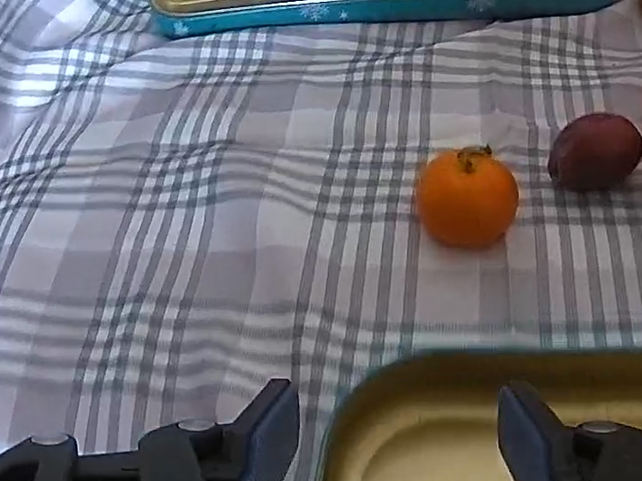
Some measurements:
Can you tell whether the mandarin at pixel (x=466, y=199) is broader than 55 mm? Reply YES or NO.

NO

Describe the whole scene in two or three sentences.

A small orange citrus fruit and a dark reddish oval item rest on a wrinkled plaid cloth in white and grey. Parts of two gold-coloured metal containers with teal rims or sides show at the top and bottom right. Dark gripper fingers reach in from the bottom edge.

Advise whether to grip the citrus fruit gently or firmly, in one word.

Gently

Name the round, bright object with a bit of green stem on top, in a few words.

A mandarin or similar citrus

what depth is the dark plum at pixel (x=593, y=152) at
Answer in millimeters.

approximately 286 mm

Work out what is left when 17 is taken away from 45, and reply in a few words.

28 is left

